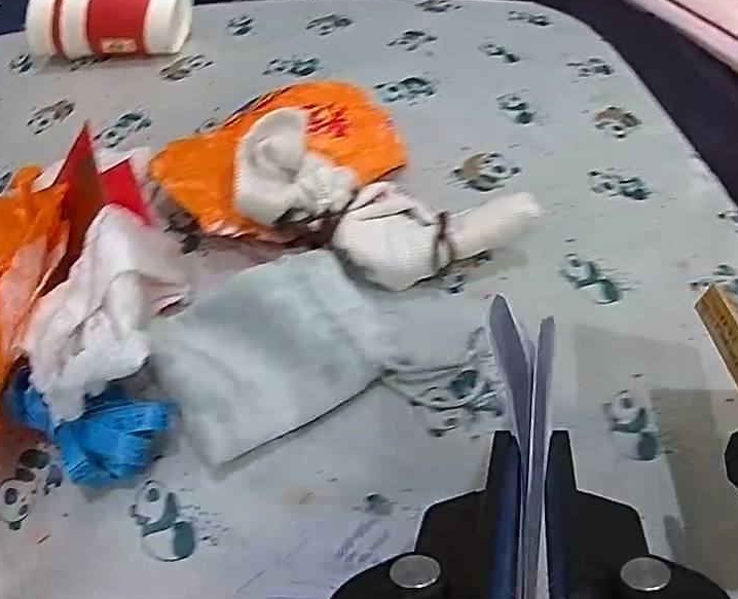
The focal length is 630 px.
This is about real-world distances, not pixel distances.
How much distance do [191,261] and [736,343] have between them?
0.236m

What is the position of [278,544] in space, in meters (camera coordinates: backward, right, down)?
(-0.210, -0.035, 0.085)

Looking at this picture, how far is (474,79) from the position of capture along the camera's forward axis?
1.320ft

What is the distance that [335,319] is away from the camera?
0.258 meters

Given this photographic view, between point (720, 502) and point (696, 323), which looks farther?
point (696, 323)

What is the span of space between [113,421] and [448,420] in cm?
12.9

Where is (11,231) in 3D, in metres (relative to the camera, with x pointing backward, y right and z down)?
(-0.251, -0.164, -0.028)

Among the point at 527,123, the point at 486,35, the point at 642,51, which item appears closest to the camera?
the point at 527,123

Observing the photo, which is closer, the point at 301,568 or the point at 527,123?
the point at 301,568

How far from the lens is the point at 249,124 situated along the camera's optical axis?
32.6 cm

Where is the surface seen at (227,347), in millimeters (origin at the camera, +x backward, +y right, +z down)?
(-261, -60, 20)

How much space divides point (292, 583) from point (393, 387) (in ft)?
0.291

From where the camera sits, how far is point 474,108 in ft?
1.251

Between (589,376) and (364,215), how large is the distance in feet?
0.393

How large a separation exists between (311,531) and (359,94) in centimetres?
23.4

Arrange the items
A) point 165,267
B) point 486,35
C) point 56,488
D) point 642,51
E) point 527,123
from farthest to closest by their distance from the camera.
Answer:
1. point 642,51
2. point 486,35
3. point 527,123
4. point 165,267
5. point 56,488

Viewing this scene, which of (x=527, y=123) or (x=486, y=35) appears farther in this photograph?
(x=486, y=35)

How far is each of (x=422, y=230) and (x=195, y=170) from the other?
0.116 m

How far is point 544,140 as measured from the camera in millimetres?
363

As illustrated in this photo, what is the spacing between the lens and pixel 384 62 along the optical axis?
1.356ft

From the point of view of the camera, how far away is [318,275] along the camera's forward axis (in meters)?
0.266

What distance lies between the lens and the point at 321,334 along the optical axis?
0.256m

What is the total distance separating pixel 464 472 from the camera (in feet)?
0.751
